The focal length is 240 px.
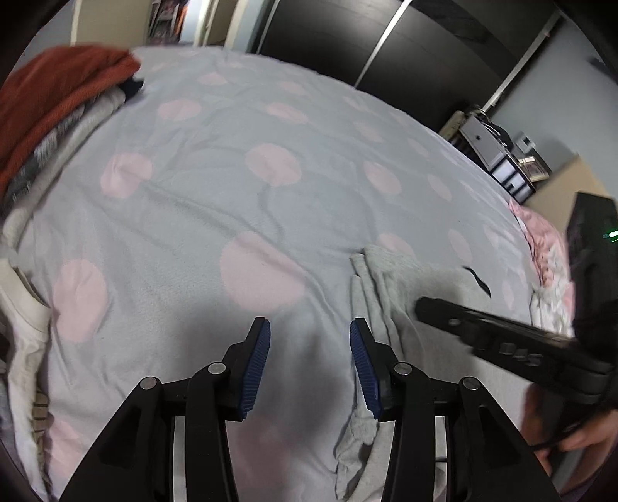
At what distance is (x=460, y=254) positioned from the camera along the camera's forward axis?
1.114ft

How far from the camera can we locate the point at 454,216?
1.296 ft

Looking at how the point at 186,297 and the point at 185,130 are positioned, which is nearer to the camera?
the point at 186,297

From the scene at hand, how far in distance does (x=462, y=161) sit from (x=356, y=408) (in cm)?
81.6

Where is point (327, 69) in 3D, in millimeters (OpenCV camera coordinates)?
(136, -1261, 1186)

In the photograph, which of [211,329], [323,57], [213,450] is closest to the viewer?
[213,450]

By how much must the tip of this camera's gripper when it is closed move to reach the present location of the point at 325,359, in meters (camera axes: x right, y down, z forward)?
(0.016, 0.049, 0.059)

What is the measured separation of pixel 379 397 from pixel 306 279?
0.153 meters

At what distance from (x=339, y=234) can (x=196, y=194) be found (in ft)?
0.519

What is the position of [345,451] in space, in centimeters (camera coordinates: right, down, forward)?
(3.2, 16.2, 15.2)

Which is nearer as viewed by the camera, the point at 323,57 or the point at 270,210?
the point at 270,210

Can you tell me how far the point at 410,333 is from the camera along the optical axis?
0.191 m

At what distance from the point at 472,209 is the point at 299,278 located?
48.5 centimetres

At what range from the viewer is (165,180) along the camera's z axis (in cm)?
21.3

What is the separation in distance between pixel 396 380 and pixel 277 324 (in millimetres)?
130

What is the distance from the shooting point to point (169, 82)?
0.312 metres

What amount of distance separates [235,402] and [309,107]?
48.8cm

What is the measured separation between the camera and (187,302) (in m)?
0.172

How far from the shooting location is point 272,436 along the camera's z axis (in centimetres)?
14.3

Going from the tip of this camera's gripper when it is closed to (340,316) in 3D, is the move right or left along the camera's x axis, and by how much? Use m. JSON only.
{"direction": "right", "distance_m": 0.031}

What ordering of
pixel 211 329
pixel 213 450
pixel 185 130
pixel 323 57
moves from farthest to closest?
pixel 323 57
pixel 185 130
pixel 211 329
pixel 213 450

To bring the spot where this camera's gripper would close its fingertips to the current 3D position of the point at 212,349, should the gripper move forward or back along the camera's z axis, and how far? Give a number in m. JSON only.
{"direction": "forward", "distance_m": 0.032}

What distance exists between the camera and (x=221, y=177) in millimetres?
239

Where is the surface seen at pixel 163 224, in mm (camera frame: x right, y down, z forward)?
(-135, -34, 192)

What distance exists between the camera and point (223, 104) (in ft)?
1.030

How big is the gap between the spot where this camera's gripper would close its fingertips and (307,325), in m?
0.071

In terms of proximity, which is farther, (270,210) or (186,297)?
(270,210)
